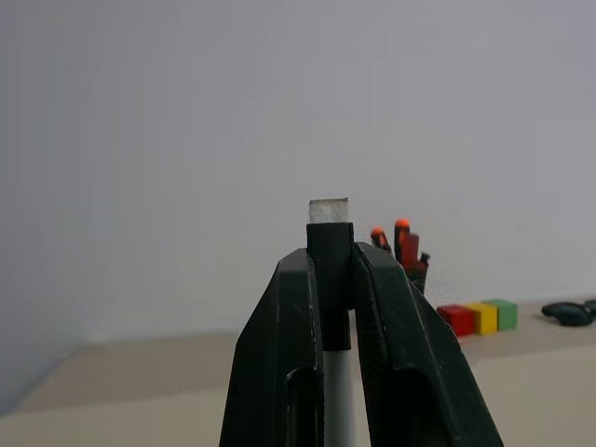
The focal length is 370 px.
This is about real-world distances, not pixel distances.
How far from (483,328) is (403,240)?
0.195m

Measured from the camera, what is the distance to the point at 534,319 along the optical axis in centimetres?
62.4

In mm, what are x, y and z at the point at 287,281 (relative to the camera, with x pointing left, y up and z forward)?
(2, -12, 77)

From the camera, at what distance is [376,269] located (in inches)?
3.13

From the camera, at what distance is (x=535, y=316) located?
64.1 cm

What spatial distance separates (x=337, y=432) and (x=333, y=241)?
51 millimetres

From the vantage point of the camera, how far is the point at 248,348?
0.212 feet

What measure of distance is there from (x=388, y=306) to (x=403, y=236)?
50.3 cm

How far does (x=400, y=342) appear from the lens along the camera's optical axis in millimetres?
62

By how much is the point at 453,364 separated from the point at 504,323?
2.057 ft

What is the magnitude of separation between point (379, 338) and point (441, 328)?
0.012 metres

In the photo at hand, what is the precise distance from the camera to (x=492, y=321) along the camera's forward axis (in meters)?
0.583

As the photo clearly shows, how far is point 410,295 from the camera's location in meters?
0.071

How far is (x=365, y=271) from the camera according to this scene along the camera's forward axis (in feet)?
0.267

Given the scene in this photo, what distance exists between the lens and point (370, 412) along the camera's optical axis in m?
0.069

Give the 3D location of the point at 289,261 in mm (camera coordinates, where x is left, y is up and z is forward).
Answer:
(2, -9, 89)

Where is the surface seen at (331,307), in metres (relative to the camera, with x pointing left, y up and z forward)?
(-0.008, -0.021, 0.094)
